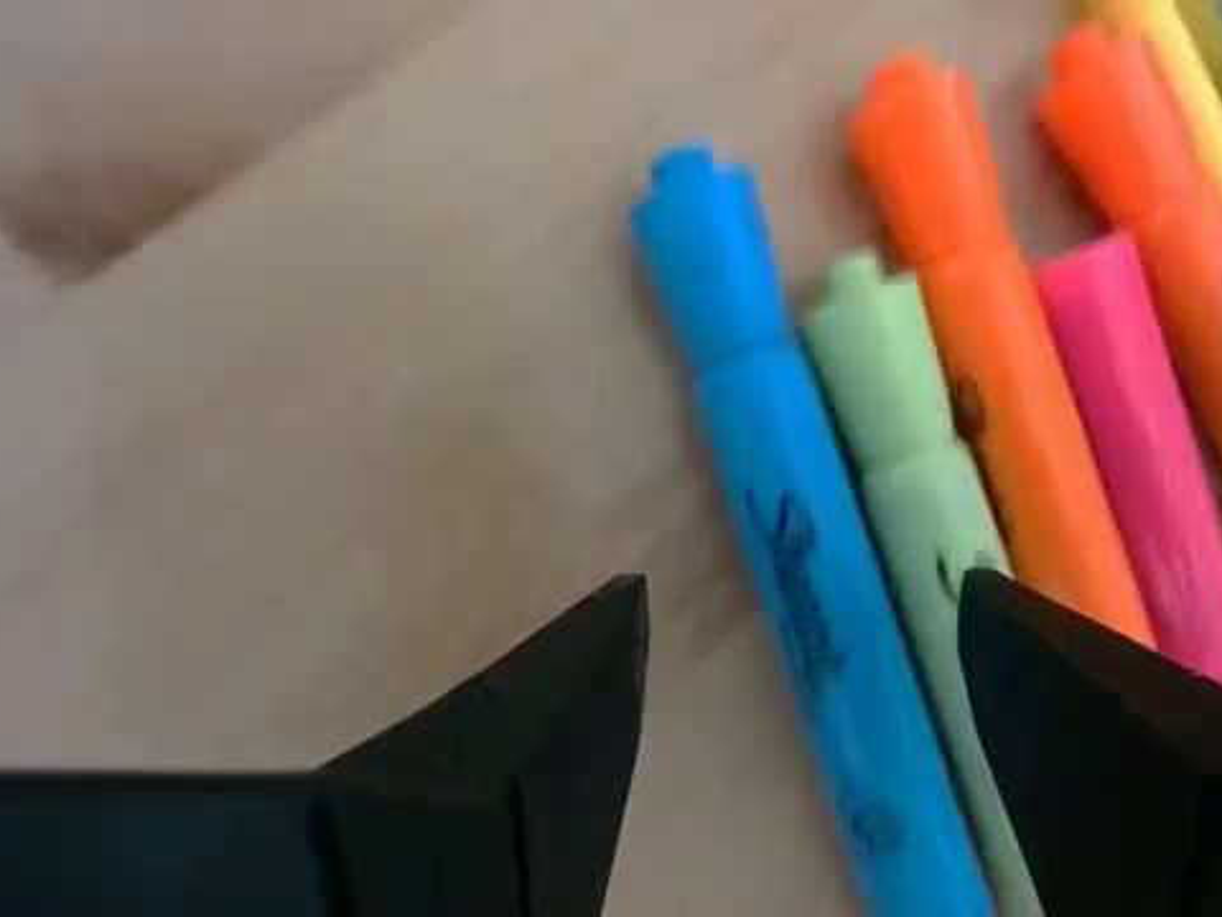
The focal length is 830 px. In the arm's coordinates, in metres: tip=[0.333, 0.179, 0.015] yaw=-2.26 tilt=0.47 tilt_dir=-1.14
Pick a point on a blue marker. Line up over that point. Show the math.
Blue marker: pixel (787, 551)
Spot straight below the gripper: (765, 592)
Offset right in the picture ≈ 0.003 m
Offset up in the picture ≈ 0.006 m
Picture right, in the arm's axes = (cos(yaw), sin(yaw)) = (cos(-2.26), sin(-2.26)) = (-0.636, -0.772)
Picture up, in the arm's axes = (-sin(yaw), cos(yaw)) = (0.772, -0.636)
Move = offset right × picture right + offset up × picture up = 0.003 × (-0.636, -0.772) + 0.006 × (0.772, -0.636) = (0.003, -0.006) m
New position = tip + move = (0.333, 0.179) + (0.003, -0.006) = (0.336, 0.173) m
Distance to move = √(0.003² + (-0.006)²) = 0.007 m
Lined up before moving (within 0.02 m)? 0.007 < 0.02, so yes
